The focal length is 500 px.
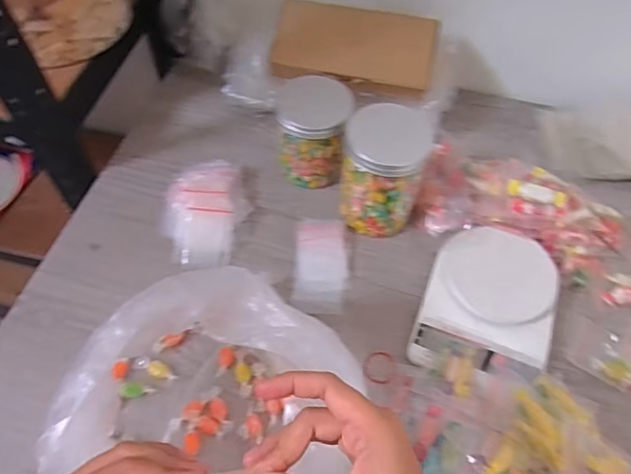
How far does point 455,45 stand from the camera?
682mm

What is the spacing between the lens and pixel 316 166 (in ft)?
1.98

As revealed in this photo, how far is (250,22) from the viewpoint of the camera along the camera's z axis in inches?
29.05

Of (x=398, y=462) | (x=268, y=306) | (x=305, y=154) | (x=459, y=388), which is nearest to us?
(x=398, y=462)

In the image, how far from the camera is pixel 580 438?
41.5 centimetres

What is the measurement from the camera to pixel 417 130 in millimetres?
500

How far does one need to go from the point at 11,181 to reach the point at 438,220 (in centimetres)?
87.4

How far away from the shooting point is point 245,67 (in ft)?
2.19

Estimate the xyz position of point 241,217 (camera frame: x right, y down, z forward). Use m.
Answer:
(-0.089, -0.024, 0.598)

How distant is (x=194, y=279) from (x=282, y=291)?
17.7 cm

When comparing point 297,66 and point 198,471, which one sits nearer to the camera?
point 198,471

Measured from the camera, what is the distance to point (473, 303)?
513 millimetres

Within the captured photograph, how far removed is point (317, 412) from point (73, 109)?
547mm

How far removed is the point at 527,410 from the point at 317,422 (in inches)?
9.94

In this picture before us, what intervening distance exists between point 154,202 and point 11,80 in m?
0.19

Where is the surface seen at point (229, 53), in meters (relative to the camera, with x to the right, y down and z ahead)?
(-0.119, -0.253, 0.686)

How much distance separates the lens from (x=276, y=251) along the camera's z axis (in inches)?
22.68

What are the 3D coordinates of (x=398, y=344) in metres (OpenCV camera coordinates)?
(0.087, 0.112, 0.518)

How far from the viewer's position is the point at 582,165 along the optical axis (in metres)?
0.64

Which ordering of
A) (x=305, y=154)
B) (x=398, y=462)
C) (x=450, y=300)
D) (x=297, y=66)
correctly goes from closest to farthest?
(x=398, y=462)
(x=450, y=300)
(x=305, y=154)
(x=297, y=66)

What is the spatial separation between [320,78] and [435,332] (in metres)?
0.32

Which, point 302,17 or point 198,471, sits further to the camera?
point 302,17
